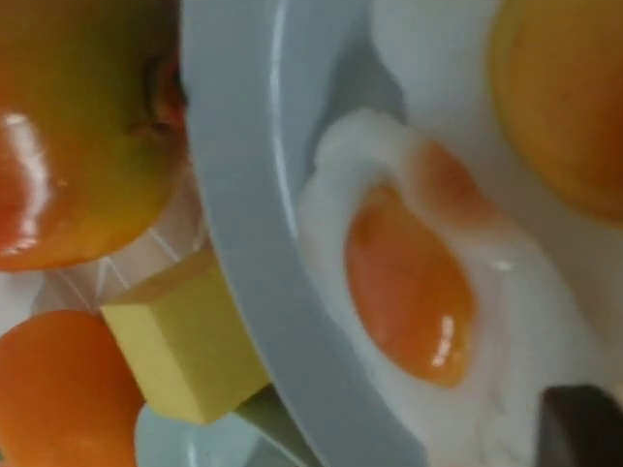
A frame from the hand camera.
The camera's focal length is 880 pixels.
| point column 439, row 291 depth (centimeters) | 14.2 |
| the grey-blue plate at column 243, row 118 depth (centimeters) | 18.4 |
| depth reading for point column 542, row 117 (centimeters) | 11.7 |
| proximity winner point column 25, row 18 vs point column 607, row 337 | point column 607, row 337 |
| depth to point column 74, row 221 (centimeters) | 18.2 |
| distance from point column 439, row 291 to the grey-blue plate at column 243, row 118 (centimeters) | 6.5 |
